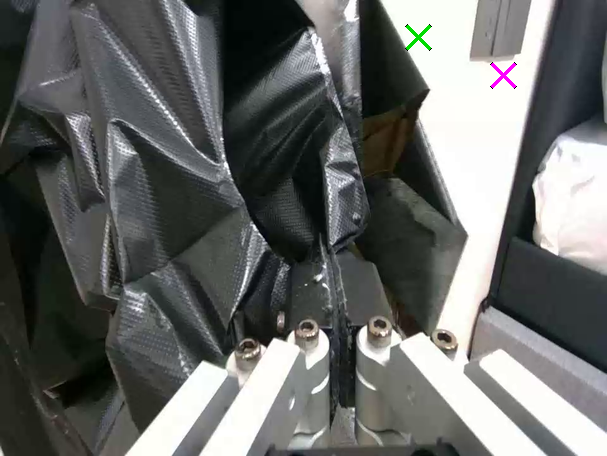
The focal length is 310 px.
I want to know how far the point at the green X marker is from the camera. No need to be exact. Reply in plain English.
The depth of the point at the green X marker is 43 cm.
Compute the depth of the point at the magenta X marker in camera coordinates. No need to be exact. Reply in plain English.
The distance from the camera to the point at the magenta X marker is 58 cm.
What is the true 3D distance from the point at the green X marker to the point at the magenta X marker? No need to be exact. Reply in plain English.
A straight line from the point at the green X marker to the point at the magenta X marker would be 26 cm long.
